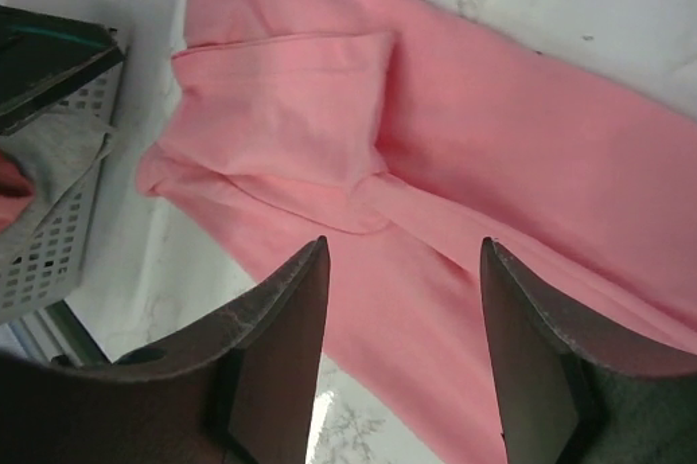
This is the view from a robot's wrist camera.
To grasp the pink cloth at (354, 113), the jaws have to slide left.
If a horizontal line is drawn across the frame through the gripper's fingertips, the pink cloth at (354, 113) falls above it.
